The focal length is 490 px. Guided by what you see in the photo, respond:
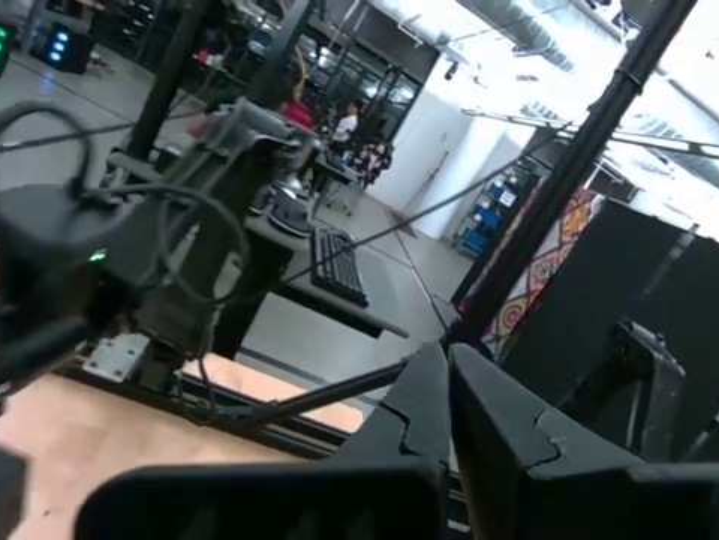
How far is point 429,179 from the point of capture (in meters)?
5.425

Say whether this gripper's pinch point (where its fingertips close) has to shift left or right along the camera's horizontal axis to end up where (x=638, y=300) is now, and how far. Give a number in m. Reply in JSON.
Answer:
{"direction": "right", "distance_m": 1.705}

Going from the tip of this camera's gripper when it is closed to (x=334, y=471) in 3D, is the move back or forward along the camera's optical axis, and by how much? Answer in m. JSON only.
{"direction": "back", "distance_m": 0.071}

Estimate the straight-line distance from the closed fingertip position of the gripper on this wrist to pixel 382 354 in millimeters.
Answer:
3284

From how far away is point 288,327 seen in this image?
300.8cm

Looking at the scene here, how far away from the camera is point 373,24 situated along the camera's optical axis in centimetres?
510.7

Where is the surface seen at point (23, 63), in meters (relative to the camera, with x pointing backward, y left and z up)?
(-5.029, 3.267, 2.011)

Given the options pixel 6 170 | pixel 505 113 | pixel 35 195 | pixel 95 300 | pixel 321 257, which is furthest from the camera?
pixel 505 113

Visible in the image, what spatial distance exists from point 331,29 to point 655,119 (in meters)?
3.295

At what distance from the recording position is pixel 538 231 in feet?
2.087

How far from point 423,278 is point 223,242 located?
4991 mm

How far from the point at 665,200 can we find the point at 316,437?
15.814 feet

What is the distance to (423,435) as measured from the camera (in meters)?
0.065

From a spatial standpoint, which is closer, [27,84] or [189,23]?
[189,23]

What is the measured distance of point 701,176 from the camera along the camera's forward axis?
424.9 centimetres

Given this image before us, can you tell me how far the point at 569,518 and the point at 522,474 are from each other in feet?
0.041

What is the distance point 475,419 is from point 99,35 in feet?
21.657

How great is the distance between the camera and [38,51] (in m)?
5.017

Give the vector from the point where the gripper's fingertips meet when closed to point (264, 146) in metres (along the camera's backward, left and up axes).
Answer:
(-0.399, 0.116, 0.146)

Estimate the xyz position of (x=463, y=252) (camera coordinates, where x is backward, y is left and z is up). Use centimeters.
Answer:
(-581.1, -126.9, 20.9)

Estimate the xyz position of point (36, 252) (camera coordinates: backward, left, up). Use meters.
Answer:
(-0.293, 0.184, 0.010)

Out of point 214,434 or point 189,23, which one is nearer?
point 214,434

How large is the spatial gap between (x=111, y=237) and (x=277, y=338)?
257.5cm

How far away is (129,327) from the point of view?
398 mm

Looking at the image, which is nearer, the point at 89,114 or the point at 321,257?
the point at 321,257

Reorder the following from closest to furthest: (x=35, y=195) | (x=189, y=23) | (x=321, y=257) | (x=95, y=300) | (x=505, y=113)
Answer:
(x=35, y=195) < (x=95, y=300) < (x=189, y=23) < (x=321, y=257) < (x=505, y=113)

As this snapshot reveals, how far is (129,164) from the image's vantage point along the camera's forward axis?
106.1 centimetres
